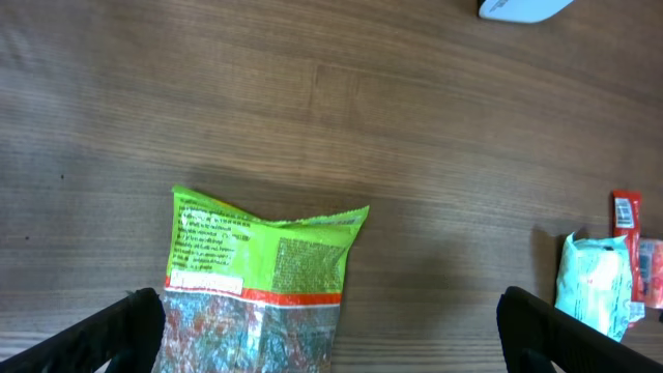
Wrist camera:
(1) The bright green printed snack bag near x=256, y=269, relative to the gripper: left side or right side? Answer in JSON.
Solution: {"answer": "left"}
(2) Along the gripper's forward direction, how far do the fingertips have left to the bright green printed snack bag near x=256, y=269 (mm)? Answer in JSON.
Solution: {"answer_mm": 115}
